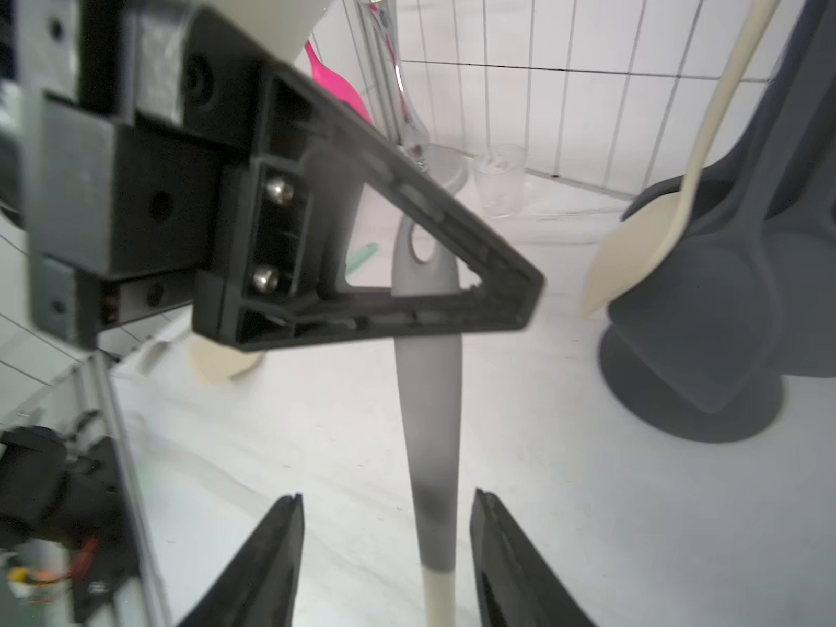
the spatula near (426, 391) up/down offset (gripper frame) (cm; use signs: + is up) ... +2.0
the spatula near (426, 391) left-right relation to gripper ... right
remaining end effector advance to the spatula near (426, 391) (cm) ... 2.3
